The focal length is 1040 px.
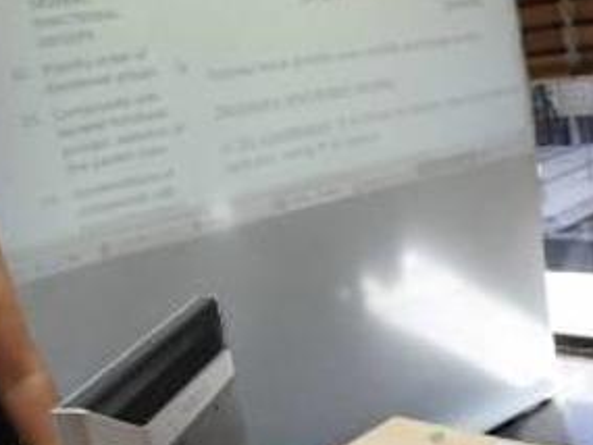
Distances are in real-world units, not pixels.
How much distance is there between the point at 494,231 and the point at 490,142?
303 millimetres

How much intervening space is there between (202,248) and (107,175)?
1.10 feet

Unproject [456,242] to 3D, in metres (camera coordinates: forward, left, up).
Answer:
(3.36, -0.53, -0.06)

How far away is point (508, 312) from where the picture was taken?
140 inches

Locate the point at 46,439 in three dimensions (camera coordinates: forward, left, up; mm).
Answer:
(1940, 441, -393)

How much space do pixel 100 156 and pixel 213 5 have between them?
1.65 ft

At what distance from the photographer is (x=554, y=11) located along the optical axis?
3.94 m

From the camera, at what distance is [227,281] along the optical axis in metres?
2.83

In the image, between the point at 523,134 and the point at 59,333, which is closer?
the point at 59,333

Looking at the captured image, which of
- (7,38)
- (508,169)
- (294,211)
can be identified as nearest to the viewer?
(7,38)

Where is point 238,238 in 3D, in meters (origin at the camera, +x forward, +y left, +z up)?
(2.83, 0.15, -0.04)

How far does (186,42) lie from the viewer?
2.68 m

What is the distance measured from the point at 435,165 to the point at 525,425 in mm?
1066

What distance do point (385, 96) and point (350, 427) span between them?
101 centimetres

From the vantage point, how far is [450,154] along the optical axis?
3.31m

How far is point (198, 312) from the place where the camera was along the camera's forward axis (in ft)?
5.12

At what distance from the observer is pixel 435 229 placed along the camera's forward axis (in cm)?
330

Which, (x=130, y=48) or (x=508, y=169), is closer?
(x=130, y=48)

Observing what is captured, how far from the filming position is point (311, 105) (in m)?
2.95

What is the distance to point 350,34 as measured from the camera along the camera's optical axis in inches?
119

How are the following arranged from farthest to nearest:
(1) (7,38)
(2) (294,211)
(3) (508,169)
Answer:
(3) (508,169) → (2) (294,211) → (1) (7,38)

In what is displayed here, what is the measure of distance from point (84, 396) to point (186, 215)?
150cm

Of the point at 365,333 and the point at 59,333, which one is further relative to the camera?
the point at 365,333
